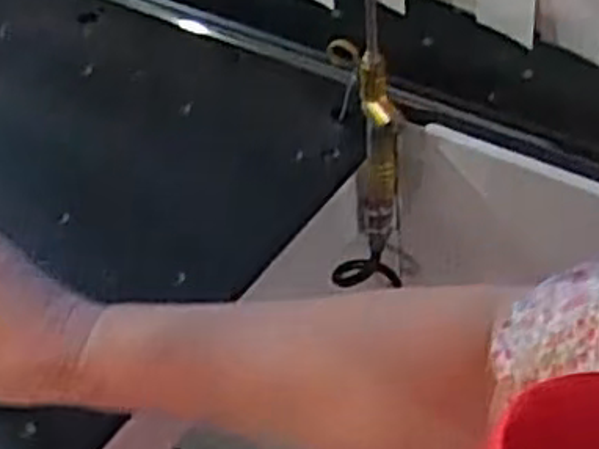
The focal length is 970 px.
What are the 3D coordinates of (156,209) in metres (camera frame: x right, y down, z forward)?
(-0.100, -0.011, 0.683)

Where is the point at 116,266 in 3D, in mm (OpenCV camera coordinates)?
(-122, 28, 654)

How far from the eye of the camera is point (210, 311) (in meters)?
0.473

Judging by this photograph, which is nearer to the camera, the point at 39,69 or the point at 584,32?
the point at 584,32

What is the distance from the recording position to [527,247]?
71.4 centimetres

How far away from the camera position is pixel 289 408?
0.449 m

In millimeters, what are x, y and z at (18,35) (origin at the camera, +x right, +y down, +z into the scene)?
(-256, -172, 882)

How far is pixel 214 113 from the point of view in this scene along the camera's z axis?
744 millimetres

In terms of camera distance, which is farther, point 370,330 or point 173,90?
point 173,90

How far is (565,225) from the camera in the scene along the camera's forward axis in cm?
68.2

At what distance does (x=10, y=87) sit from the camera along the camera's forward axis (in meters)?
0.845

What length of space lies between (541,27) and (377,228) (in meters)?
0.187

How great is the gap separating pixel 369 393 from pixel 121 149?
0.366 m

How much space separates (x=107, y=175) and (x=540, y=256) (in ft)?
1.065

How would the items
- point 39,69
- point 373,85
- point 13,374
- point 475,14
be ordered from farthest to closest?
point 39,69, point 475,14, point 373,85, point 13,374

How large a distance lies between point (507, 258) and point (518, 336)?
1.076ft

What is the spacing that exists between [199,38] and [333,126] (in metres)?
0.198

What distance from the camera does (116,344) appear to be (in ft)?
1.476

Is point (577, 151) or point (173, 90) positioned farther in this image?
point (173, 90)

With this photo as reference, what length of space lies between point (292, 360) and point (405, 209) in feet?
1.221

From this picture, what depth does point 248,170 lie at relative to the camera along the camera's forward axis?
700mm

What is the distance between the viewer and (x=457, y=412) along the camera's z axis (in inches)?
17.44

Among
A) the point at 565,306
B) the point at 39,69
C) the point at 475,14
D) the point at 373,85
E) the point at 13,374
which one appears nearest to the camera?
the point at 565,306
